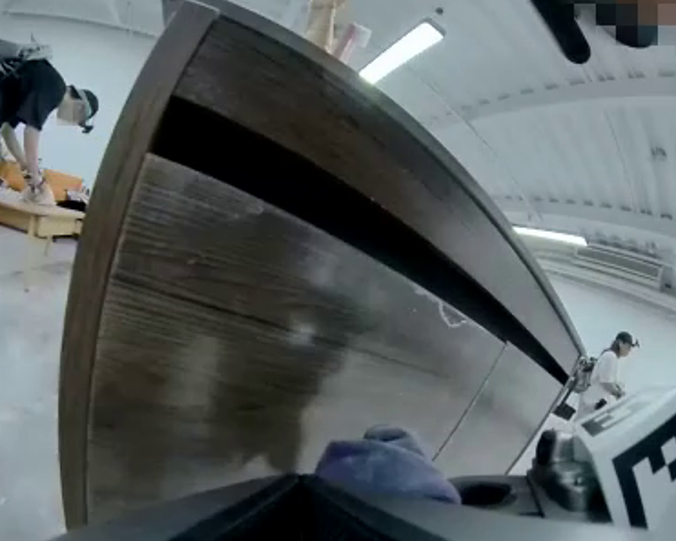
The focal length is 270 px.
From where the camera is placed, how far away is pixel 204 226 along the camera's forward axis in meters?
0.126

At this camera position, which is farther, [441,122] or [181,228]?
[441,122]

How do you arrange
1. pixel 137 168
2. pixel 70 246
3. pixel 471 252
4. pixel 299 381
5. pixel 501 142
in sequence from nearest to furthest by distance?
pixel 137 168, pixel 299 381, pixel 471 252, pixel 70 246, pixel 501 142

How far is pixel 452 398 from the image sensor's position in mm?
269

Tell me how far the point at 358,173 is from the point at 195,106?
3.59 inches

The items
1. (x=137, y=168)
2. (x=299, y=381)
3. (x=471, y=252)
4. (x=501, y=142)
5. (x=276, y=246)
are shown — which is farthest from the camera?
(x=501, y=142)

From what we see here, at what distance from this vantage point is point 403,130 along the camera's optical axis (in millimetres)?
173

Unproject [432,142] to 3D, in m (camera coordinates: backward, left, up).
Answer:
(-0.186, -0.064, 0.087)

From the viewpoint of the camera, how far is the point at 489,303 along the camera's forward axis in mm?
265

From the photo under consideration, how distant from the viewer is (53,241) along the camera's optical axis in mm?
1963

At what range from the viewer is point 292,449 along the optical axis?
0.583 ft

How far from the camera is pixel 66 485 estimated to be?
0.091 meters

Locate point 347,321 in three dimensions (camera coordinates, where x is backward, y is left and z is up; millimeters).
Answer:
(-178, -6, -33)

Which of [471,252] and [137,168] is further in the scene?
[471,252]

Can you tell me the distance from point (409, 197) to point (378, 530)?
0.578ft

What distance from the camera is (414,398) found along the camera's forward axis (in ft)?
0.770

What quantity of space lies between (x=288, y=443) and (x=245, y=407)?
0.176 ft

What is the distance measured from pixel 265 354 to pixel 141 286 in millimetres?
79

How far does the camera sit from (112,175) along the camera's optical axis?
0.101 m

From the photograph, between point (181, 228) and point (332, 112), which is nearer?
point (181, 228)

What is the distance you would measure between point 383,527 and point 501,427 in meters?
0.442

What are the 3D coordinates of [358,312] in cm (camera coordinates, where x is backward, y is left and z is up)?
(-18.1, -1.4, -2.7)

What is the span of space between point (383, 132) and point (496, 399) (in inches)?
13.86
